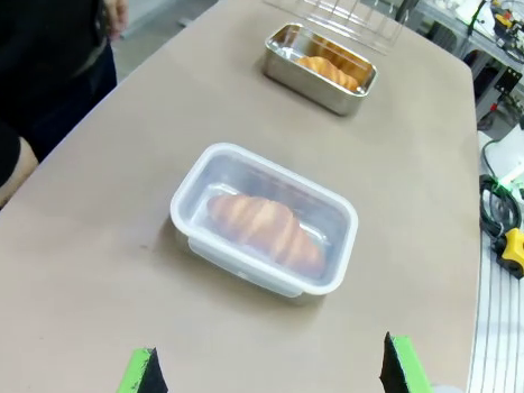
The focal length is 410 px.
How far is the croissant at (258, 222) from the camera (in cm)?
47.7
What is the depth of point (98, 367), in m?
0.353
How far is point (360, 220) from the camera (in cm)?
54.3
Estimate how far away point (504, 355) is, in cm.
66.9
